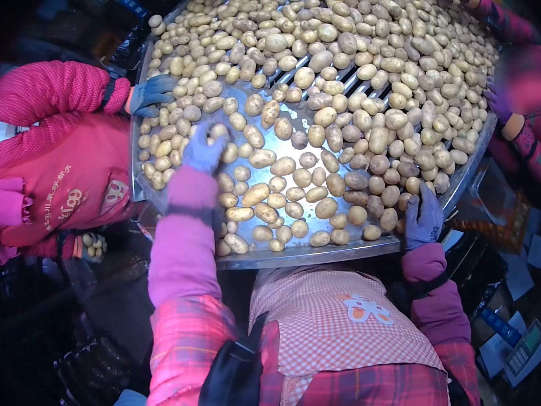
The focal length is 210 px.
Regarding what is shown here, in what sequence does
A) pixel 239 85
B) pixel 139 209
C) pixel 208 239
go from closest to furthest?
pixel 208 239, pixel 239 85, pixel 139 209

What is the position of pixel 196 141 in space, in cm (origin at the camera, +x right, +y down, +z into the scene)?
(-13.9, -11.5, 35.9)

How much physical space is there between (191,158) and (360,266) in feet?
2.002

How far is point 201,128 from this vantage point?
0.368 m

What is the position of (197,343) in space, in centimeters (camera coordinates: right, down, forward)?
(-8.0, 14.8, 17.5)

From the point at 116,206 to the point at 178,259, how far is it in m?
0.530

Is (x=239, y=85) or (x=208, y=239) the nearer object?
(x=208, y=239)

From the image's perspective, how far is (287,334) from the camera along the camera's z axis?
189 millimetres

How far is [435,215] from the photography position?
30.9 centimetres

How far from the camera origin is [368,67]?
354 millimetres

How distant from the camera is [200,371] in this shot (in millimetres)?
144

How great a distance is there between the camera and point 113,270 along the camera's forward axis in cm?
159.0

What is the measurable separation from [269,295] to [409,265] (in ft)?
1.021

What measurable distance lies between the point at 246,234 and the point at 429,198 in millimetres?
409

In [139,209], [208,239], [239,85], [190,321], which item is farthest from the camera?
[139,209]

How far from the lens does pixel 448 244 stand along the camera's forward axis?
686mm

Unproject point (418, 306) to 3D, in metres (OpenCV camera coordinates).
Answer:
(0.271, 0.187, 0.273)

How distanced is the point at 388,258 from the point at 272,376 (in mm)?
718

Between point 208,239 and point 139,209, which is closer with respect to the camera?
point 208,239

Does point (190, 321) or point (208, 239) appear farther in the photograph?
point (208, 239)

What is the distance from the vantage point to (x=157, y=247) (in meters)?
0.275

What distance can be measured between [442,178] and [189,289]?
21.08 inches

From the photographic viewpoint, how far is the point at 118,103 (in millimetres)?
386
